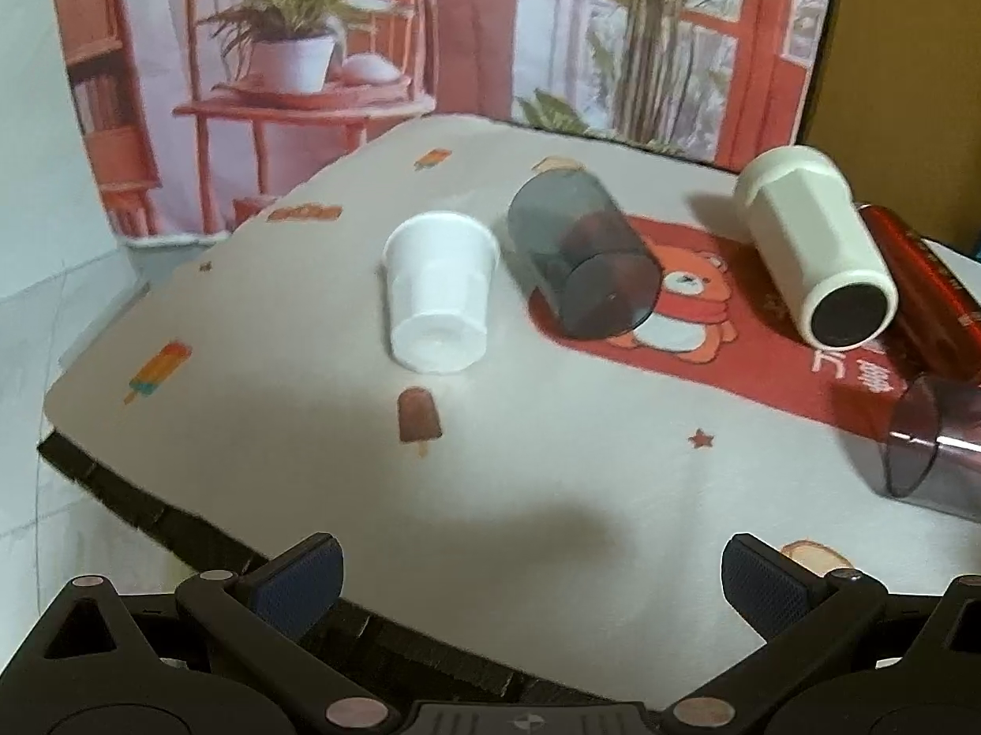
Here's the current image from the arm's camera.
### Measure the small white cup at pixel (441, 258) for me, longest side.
8.6 cm.

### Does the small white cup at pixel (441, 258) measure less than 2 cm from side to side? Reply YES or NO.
NO.

